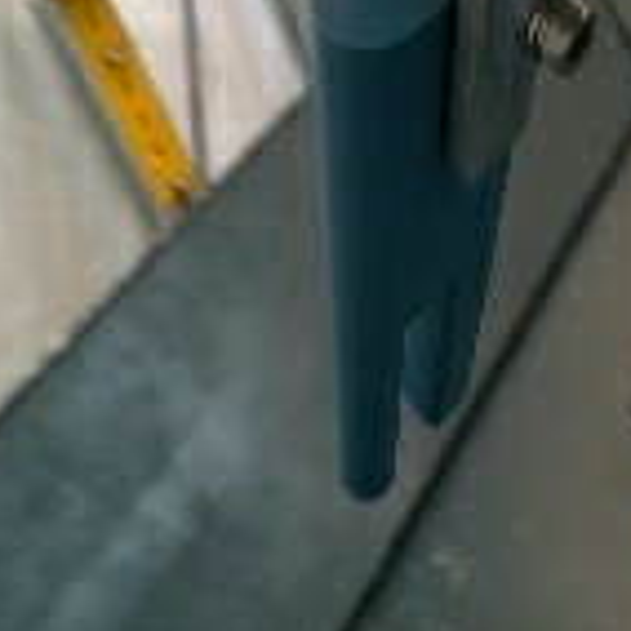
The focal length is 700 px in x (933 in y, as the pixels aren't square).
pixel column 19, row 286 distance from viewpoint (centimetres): 48
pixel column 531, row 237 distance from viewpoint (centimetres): 48
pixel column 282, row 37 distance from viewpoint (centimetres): 60
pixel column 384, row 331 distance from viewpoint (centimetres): 17
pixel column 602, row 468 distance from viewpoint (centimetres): 36
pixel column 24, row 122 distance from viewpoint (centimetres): 49
